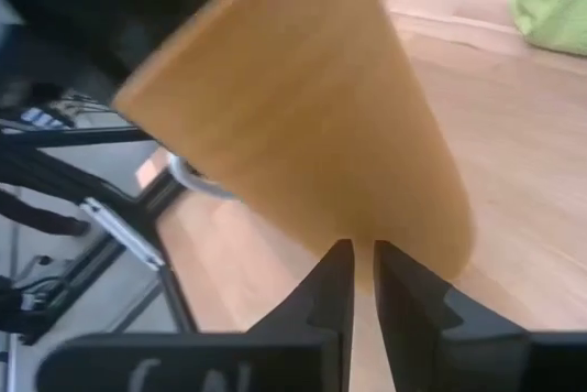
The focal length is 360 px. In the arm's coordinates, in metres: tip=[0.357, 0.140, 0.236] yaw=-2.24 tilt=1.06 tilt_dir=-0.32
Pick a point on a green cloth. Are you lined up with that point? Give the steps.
Green cloth: at (577, 25)
Where the gripper would land if it went straight down: (510, 370)
Offset right in the picture ≈ 0.155 m
Offset up in the picture ≈ 0.325 m
Picture right, in the arm's axes = (cos(yaw), sin(yaw)) = (cos(-2.24), sin(-2.24)) = (-0.620, -0.784)
Picture up, in the arm's axes = (-sin(yaw), cos(yaw)) = (0.784, -0.620)
Move = offset right × picture right + offset up × picture up = 0.155 × (-0.620, -0.784) + 0.325 × (0.784, -0.620) = (0.159, -0.323) m
Target = tip + move = (0.357, 0.140) + (0.159, -0.323) = (0.516, -0.183) m
Distance to move = √(0.159² + (-0.323)²) = 0.360 m
Lined up (within 0.02 m)? 0.360 ≥ 0.02, so no
